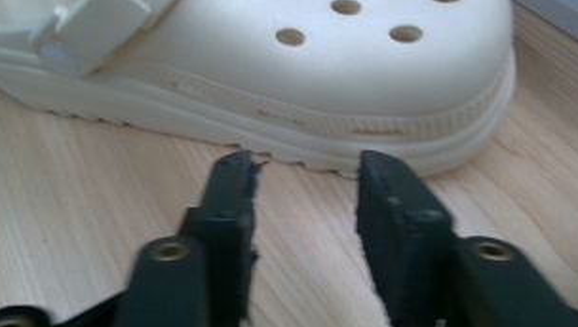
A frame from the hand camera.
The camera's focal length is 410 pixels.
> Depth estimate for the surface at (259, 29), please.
15.0 cm
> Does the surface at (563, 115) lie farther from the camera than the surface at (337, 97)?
yes
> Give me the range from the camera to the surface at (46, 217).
19.0 cm
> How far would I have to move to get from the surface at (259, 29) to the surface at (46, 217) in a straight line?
13.4 cm
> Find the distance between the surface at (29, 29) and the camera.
17.6 cm
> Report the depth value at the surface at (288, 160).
18.5 cm
